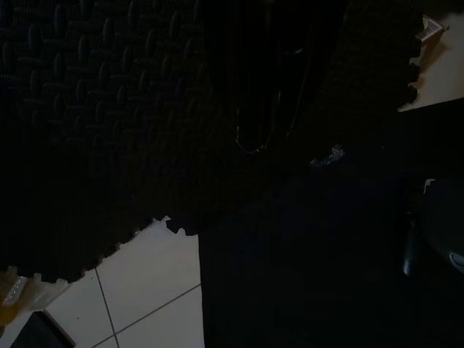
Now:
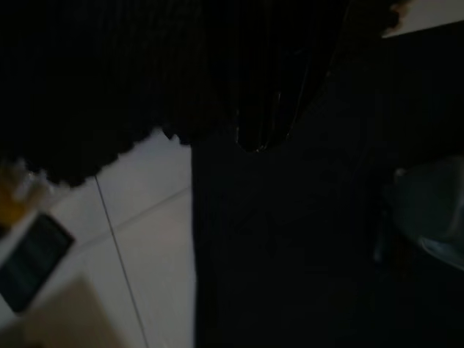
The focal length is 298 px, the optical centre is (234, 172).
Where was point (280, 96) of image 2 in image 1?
on the gripper
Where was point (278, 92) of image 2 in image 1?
on the gripper
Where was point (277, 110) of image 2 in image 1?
on the gripper
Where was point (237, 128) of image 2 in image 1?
on the gripper
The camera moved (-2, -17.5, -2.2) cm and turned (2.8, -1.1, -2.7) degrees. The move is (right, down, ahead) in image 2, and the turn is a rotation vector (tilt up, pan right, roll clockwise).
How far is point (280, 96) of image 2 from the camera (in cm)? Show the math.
Same point in image 1: it moves with the camera, so can't triangulate
Depth by eye ≈ 8.3 cm
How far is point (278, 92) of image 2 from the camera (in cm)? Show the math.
Same point in image 1: it moves with the camera, so can't triangulate
Depth by eye ≈ 8.2 cm
